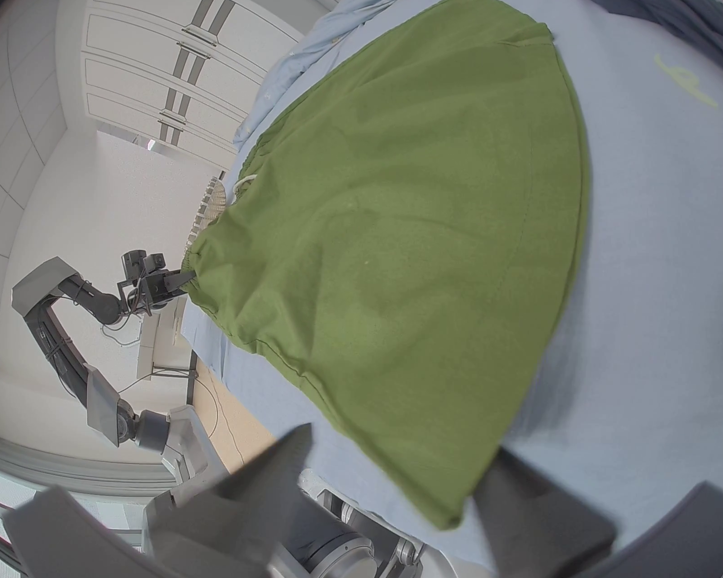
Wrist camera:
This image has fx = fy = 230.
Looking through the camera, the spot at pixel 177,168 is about 1801 millimetres away.
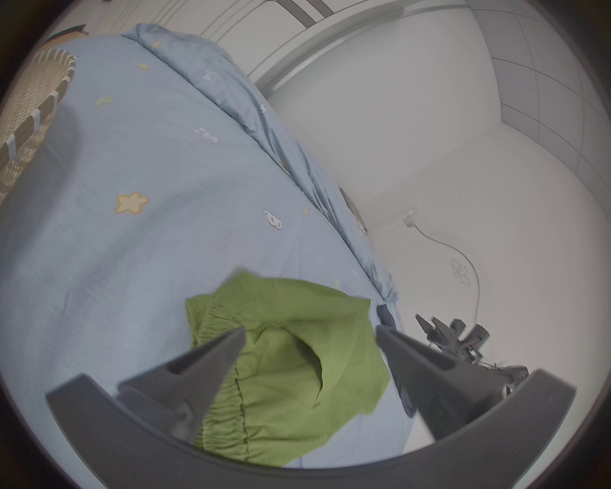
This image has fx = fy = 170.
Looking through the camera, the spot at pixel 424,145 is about 1370 millimetres away.
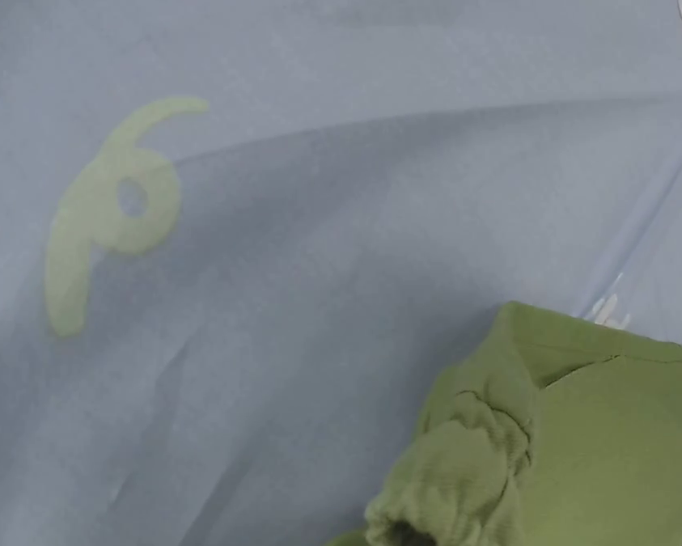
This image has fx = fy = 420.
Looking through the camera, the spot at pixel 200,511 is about 96 millimetres away.
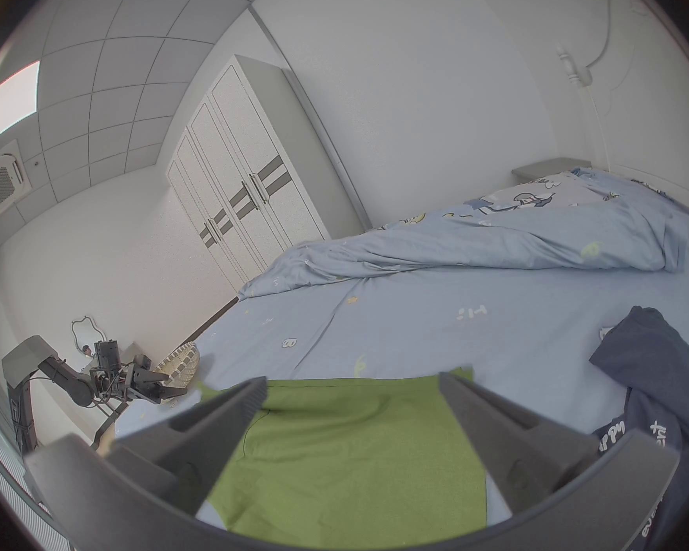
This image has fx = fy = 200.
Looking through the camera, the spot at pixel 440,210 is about 871 millimetres away.
